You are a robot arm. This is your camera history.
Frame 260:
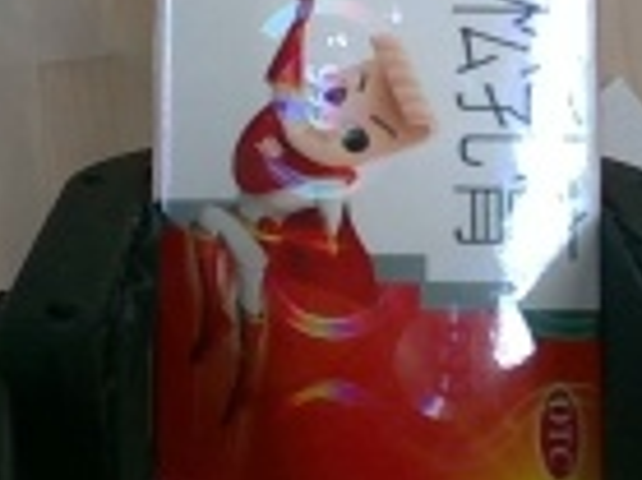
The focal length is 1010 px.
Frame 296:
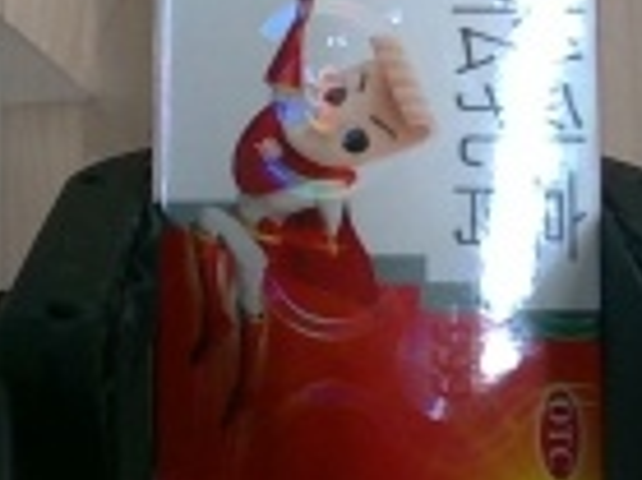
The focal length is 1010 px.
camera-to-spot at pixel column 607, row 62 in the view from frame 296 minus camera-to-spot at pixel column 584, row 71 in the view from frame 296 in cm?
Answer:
8.3 cm.
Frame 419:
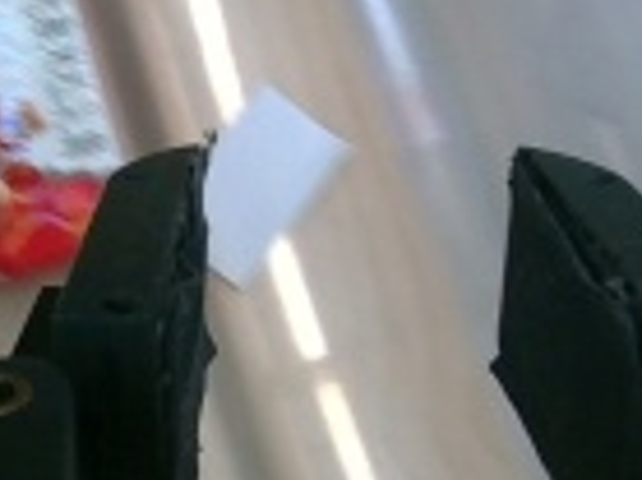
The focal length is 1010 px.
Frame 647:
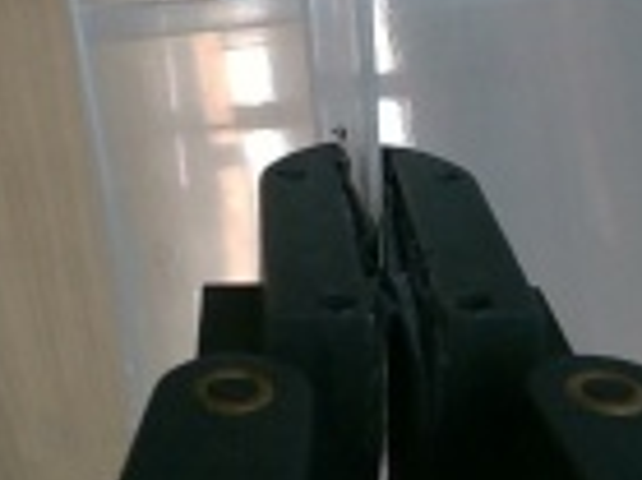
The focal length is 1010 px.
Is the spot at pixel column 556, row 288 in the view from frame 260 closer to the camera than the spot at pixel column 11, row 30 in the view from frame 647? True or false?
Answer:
True.
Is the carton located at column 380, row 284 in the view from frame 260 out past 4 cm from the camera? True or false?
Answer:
True.
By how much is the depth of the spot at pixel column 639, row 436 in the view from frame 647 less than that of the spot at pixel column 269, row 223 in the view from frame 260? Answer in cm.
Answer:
2.1 cm.
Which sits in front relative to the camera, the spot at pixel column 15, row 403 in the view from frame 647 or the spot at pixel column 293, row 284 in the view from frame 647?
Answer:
The spot at pixel column 293, row 284 in the view from frame 647.
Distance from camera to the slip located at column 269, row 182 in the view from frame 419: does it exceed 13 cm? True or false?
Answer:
True.
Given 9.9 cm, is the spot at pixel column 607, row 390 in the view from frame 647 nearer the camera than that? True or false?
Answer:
True.
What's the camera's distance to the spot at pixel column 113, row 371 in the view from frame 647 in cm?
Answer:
28.0 cm.
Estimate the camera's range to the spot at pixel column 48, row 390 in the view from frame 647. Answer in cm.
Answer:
27.4 cm.
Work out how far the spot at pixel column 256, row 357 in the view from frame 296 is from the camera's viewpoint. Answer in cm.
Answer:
9.2 cm.
